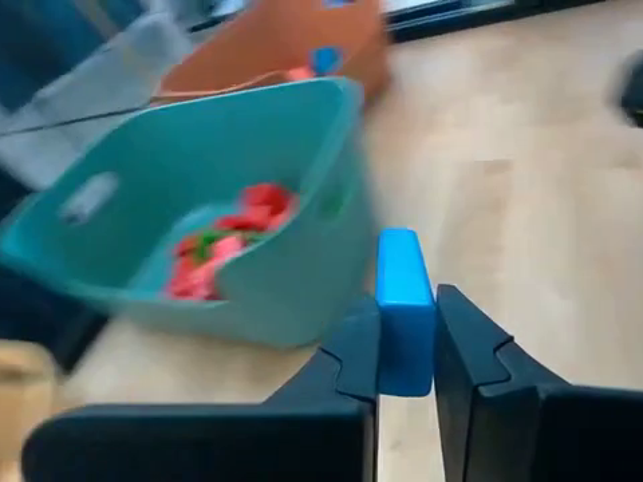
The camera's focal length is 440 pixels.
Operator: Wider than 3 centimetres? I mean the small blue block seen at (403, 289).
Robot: No
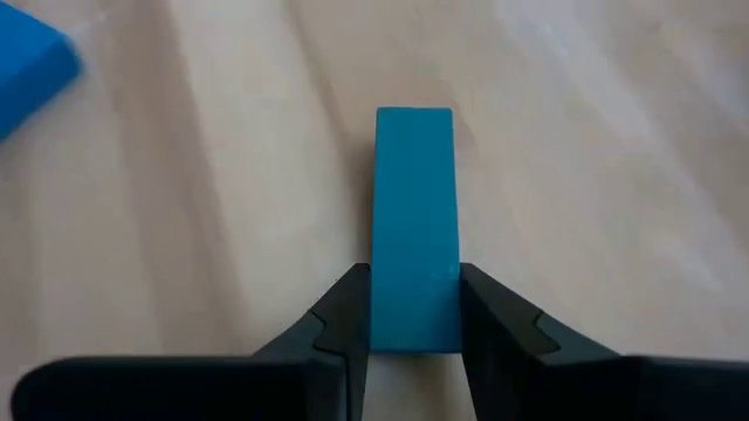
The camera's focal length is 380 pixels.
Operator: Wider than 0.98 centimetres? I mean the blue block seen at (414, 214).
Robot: Yes
